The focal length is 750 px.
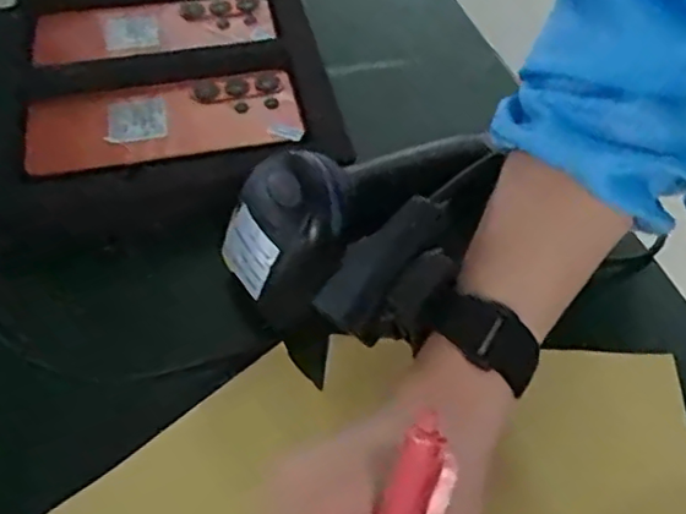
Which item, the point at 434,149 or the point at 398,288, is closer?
the point at 398,288

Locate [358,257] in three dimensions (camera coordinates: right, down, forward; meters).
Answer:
(0.007, 0.000, 0.342)

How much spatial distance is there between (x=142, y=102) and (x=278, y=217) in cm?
18.6

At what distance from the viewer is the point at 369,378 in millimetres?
374

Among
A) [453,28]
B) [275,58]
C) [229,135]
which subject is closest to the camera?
[229,135]

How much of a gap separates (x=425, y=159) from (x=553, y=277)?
0.390 ft

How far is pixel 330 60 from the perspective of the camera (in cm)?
56.9

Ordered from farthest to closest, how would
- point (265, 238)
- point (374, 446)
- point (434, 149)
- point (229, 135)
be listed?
point (229, 135) > point (434, 149) > point (265, 238) > point (374, 446)

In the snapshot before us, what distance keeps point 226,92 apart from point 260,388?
0.223 metres

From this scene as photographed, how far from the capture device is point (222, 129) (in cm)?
48.8

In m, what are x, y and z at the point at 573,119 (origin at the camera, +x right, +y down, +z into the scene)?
(0.102, -0.061, 0.327)

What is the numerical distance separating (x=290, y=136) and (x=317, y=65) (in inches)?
4.01

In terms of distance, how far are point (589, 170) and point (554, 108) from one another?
33mm

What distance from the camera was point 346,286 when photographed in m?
0.340

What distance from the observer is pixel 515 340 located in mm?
322

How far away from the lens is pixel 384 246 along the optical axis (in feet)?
1.131

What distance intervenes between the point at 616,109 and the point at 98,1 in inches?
17.35

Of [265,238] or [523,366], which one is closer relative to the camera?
[523,366]

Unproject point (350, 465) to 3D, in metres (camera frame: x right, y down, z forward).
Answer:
(0.003, 0.079, 0.284)

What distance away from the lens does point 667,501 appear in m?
0.335

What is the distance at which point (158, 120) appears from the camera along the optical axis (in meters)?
0.499

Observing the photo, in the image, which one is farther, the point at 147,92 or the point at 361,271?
the point at 147,92

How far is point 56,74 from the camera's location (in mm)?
500
